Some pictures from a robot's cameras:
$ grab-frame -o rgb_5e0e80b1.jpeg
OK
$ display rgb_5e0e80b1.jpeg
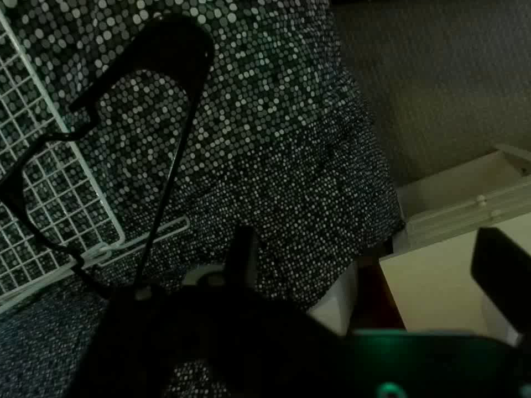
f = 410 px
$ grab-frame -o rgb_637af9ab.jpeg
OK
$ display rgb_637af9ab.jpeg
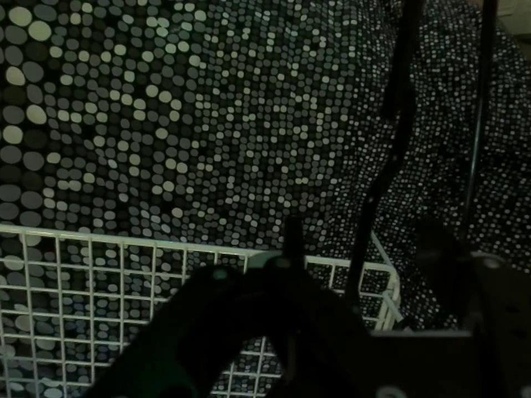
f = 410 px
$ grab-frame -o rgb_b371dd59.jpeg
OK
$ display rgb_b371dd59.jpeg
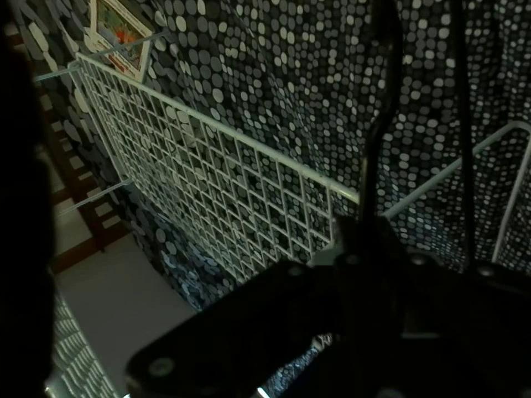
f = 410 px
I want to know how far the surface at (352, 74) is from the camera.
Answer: Somewhere near 40.8cm.
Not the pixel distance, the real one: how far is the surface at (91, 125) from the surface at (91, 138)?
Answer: Just about 11.6cm.
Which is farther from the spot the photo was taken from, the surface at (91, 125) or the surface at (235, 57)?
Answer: That's the surface at (91, 125).
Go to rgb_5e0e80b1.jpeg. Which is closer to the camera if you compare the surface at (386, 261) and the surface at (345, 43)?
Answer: Should be the surface at (386, 261).
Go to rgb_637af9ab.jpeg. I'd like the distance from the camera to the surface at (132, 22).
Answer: That's 47.6cm.
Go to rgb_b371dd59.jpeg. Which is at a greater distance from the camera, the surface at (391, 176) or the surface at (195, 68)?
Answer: The surface at (195, 68) is the more distant one.
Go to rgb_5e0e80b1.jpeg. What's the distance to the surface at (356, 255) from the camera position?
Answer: Approximately 64.8cm.
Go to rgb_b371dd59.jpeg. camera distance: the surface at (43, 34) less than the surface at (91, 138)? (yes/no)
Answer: yes
